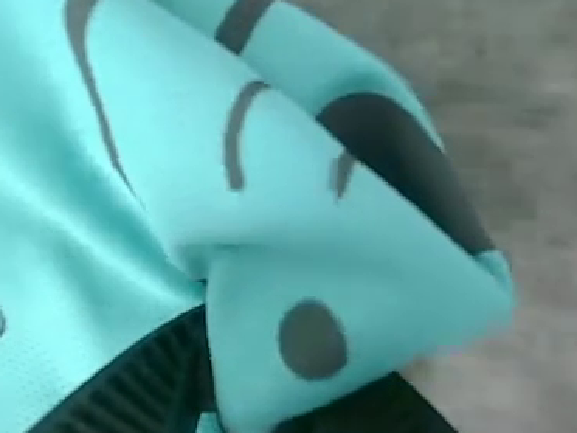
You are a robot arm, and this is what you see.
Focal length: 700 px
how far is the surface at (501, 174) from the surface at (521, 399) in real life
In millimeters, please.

They're about 50mm apart.

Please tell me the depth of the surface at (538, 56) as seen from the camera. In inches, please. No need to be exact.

Estimated at 5in.

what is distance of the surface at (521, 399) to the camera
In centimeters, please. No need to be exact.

The camera is 15cm from the surface at (521, 399).

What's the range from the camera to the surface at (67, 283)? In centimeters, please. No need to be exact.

It's 13cm away.

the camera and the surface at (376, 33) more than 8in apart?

no

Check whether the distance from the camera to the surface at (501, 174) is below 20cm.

yes

